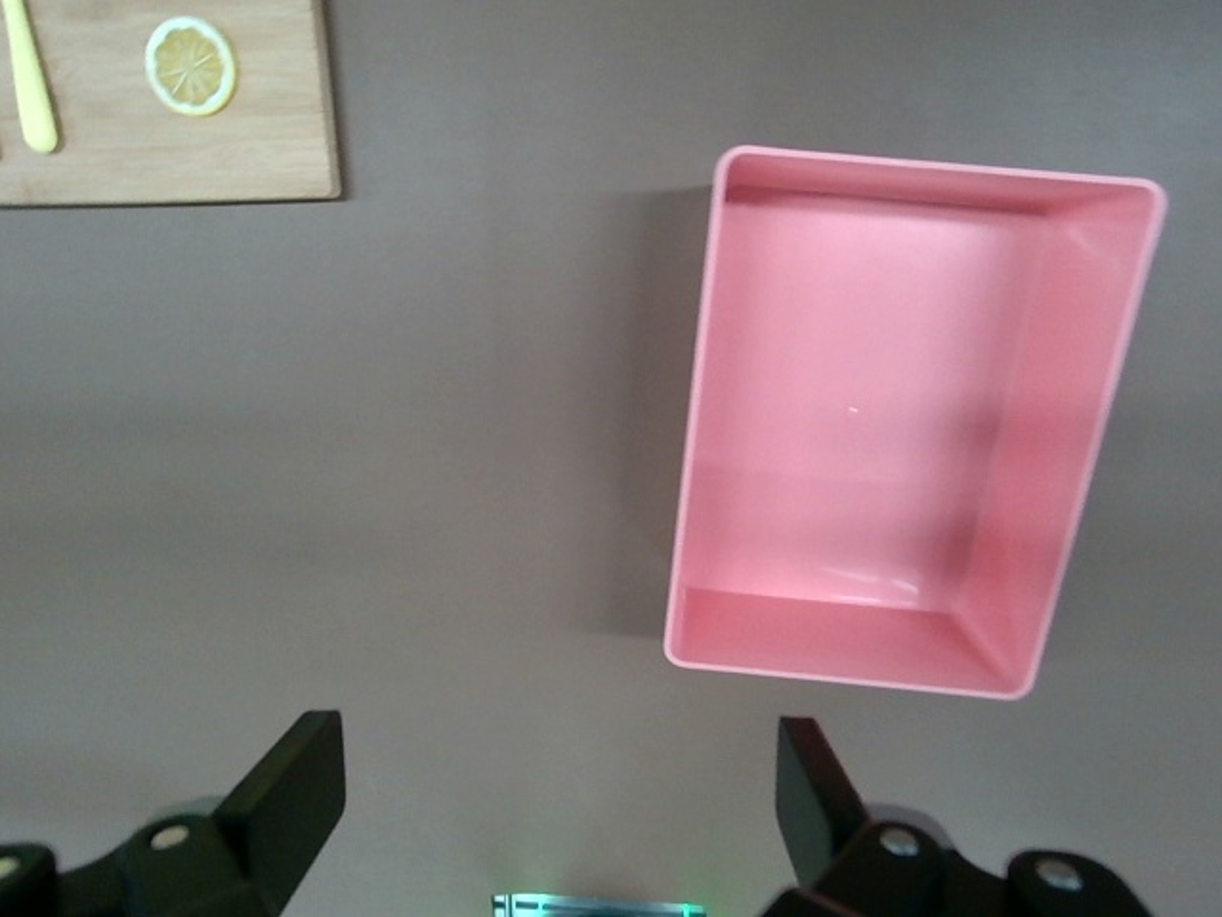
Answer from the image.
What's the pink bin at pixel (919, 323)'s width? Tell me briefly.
About 254 mm.

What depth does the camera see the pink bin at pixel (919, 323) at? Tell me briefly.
Estimated at 514 mm.

